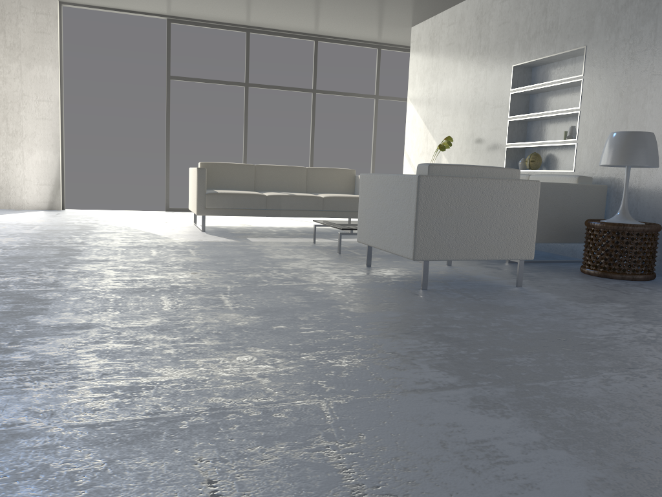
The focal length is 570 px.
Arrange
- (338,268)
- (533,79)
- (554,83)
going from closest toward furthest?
(338,268) → (554,83) → (533,79)

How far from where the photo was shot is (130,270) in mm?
3189

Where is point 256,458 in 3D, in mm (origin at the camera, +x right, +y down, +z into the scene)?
(-150, 421, 1149)

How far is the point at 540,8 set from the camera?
503cm

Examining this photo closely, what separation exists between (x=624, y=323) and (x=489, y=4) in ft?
14.2

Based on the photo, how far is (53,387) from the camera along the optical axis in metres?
1.47

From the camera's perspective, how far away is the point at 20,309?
88.2 inches

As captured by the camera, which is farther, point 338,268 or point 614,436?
point 338,268

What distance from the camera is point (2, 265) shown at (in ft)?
10.3

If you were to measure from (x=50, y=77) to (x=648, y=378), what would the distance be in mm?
7125

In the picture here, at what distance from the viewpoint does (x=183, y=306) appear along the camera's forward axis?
7.88ft

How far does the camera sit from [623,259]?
3.59m

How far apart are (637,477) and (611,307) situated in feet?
5.86

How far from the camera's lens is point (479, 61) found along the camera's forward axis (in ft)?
19.4

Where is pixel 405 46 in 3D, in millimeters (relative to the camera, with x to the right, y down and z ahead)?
(1093, -2956, 8389)

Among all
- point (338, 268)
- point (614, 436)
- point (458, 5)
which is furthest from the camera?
point (458, 5)

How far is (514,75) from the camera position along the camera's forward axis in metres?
5.40

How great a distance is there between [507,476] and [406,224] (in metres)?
1.96

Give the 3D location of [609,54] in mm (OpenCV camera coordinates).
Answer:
(2085, -1456, 4296)

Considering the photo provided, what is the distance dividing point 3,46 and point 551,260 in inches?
253

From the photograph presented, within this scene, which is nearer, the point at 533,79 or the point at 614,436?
the point at 614,436

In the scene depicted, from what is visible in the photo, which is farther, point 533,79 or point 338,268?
point 533,79

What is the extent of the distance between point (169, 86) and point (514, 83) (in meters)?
4.39
